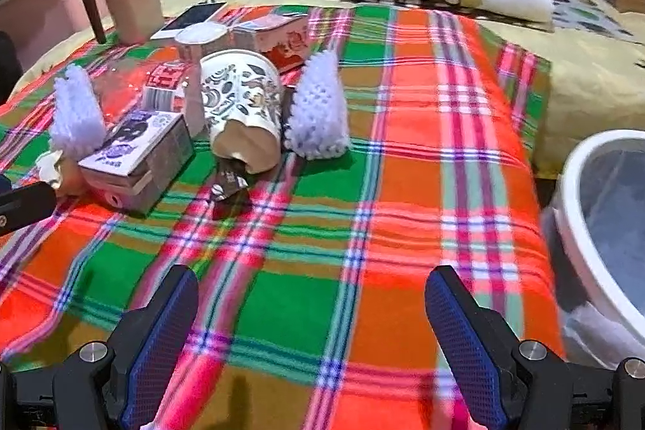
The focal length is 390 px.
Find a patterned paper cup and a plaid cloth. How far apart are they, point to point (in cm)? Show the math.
Patterned paper cup: pixel (241, 89), depth ≈ 25.2 cm
Plaid cloth: pixel (312, 428), depth ≈ 13.5 cm
Offset in the image plane ≈ 16.5 cm
Depth offset = 25.2 − 13.5 = 11.7 cm
Total distance = √(offset in the image plane² + depth offset²) = √(16.5² + 11.7²) = 20.2 cm
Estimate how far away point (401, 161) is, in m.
0.261
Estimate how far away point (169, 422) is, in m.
0.134
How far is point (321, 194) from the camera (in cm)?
24.7
